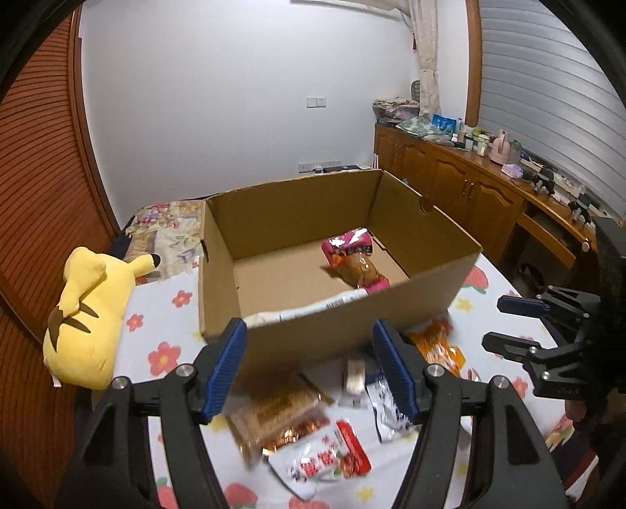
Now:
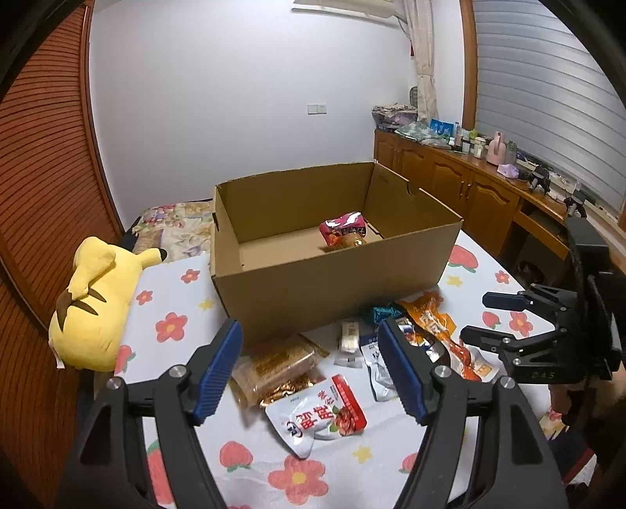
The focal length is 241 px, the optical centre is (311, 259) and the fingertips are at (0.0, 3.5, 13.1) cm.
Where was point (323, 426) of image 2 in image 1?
[327, 472]
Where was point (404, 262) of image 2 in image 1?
[418, 299]
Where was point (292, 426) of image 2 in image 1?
[296, 473]
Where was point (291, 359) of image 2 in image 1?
[293, 406]
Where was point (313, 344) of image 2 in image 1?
[317, 390]
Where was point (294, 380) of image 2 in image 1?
[297, 426]
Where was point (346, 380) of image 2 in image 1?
[351, 424]
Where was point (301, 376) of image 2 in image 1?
[304, 421]
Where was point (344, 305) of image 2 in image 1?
[350, 340]
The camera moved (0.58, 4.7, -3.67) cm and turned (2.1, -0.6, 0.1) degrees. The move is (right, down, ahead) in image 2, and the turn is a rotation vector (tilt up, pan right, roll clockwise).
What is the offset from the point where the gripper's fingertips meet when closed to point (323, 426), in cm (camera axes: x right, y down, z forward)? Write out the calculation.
Match in image 1: (327, 472)
Lens distortion: too large to triangulate
Estimated depth ≈ 19.0 cm
Right of the camera ≈ 1.1 cm
Down from the camera ≈ 16.0 cm
From the fingertips = (right, down, depth) - fingertips = (1.1, 16.0, 19.0) - (0.0, 3.5, 13.1) = (1.1, 12.5, 5.9) cm
Between the fingers? no
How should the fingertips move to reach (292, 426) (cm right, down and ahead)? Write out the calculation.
Match in image 1: (296, 473)
Lens distortion: too large to triangulate
Estimated depth ≈ 18.7 cm
Right of the camera ≈ -1.8 cm
Down from the camera ≈ 15.7 cm
From the fingertips = (right, down, depth) - fingertips = (-1.8, 15.7, 18.7) - (0.0, 3.5, 13.1) = (-1.8, 12.2, 5.6) cm
Between the fingers? no
